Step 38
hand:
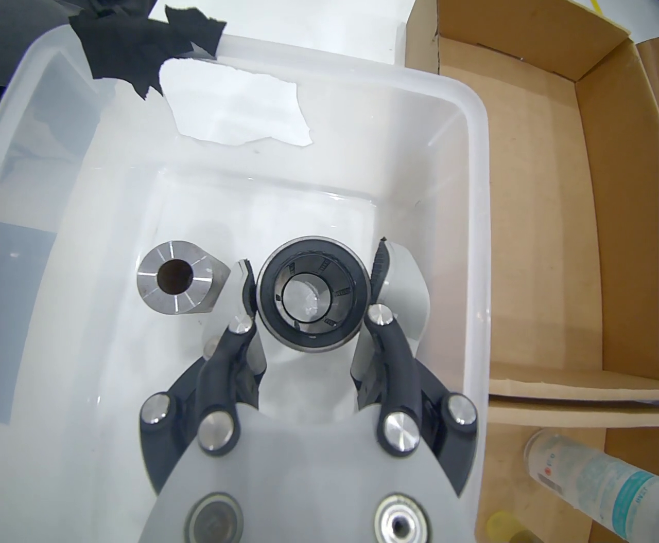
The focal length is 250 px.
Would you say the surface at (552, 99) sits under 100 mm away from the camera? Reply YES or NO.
NO

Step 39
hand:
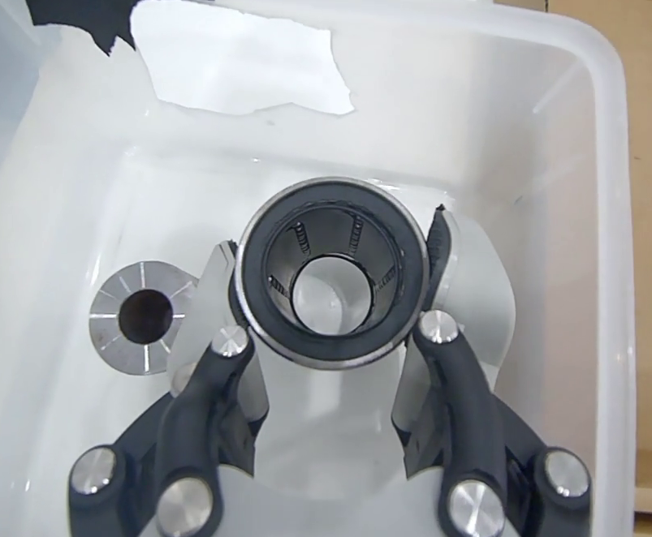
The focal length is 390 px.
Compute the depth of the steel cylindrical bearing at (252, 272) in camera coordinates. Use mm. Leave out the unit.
106

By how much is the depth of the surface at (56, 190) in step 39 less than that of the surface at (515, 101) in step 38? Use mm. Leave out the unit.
41

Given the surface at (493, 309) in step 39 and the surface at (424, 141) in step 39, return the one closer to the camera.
surface at (493, 309) in step 39

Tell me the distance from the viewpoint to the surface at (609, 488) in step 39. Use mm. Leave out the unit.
79

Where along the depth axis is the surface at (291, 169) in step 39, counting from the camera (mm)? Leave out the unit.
195

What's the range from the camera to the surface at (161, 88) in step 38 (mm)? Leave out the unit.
116

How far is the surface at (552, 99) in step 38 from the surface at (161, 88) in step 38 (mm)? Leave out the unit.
352

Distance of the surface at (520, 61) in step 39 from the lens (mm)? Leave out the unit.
109

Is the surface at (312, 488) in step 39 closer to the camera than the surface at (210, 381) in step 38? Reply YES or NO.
NO

